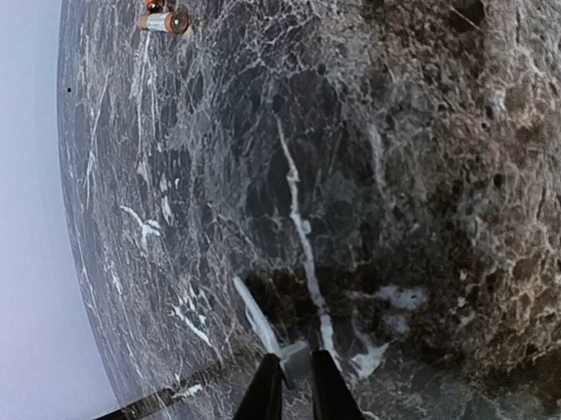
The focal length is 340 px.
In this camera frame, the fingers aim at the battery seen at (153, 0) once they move up.
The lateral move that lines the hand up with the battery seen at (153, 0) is seventy-six millimetres to the left.
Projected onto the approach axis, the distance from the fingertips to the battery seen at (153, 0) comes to one hundred fifteen millimetres.
